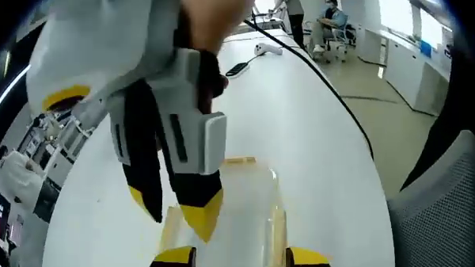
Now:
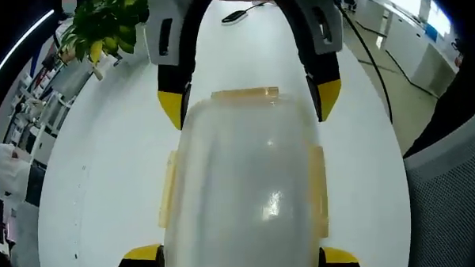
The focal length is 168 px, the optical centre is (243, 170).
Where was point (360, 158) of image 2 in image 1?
[340, 204]
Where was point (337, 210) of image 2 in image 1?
hidden
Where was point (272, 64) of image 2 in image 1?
[265, 119]
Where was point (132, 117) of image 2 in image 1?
hidden
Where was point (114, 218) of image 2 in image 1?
[123, 247]
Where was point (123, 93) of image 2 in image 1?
hidden
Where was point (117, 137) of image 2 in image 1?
hidden
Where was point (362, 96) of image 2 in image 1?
[348, 141]
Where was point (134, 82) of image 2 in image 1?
hidden
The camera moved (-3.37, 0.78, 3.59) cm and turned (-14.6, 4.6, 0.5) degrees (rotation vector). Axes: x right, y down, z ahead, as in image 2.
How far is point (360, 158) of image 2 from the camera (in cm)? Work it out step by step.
Match in image 1: (340, 204)
Lens distortion: too large to triangulate
Estimated depth ≈ 17.4 cm
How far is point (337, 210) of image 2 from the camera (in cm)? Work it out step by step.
Match in image 1: hidden, so can't triangulate
Estimated depth ≈ 16.0 cm
